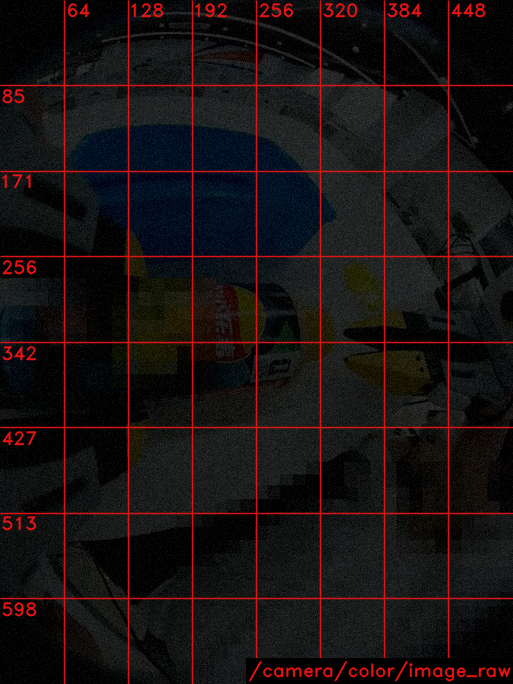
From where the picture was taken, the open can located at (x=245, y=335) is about 4.0 inches away.
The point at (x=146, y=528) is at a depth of 4.1 inches.
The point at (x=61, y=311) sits 2.4 inches from the camera.
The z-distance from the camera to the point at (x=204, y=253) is 6.9 inches.
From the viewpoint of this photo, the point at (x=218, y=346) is 3.8 inches away.
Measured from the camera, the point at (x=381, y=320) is 5.7 inches away.
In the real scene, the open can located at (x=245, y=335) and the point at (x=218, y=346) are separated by 0.5 inches, point to point.
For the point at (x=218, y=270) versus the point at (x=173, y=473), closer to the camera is the point at (x=173, y=473).
